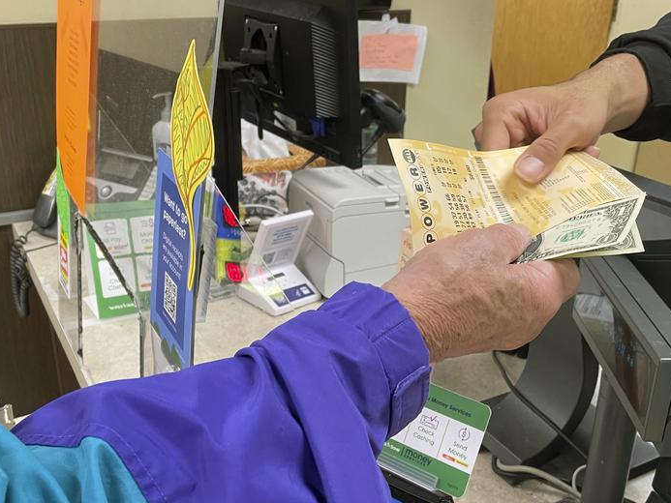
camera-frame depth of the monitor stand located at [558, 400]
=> Roughly 1.24 metres
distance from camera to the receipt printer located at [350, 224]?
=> Roughly 1.50 metres
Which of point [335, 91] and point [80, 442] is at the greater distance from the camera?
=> Point [335, 91]
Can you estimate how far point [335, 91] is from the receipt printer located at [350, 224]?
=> Roughly 0.18 metres
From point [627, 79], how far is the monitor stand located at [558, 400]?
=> Roughly 0.36 metres
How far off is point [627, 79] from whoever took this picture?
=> Roughly 1.23 metres
